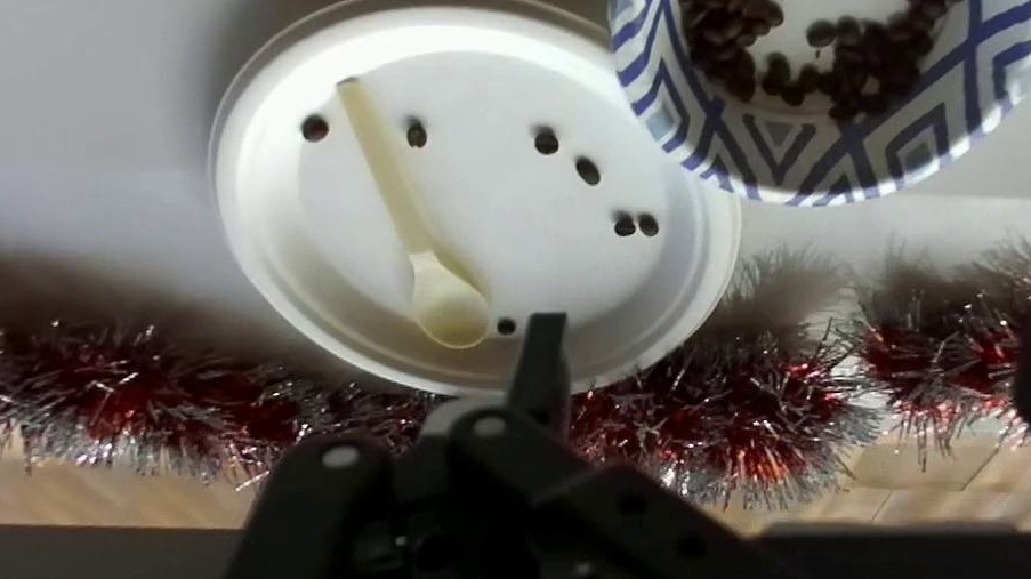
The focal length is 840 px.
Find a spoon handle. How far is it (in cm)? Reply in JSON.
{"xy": [397, 198], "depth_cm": 36.2}
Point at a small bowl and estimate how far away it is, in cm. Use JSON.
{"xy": [778, 154], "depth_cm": 32.3}
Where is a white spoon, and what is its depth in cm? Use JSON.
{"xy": [448, 303], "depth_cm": 40.2}
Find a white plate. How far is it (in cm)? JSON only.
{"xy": [478, 63], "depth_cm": 32.6}
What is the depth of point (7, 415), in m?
0.403
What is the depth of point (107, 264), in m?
0.406
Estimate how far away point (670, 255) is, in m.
0.383
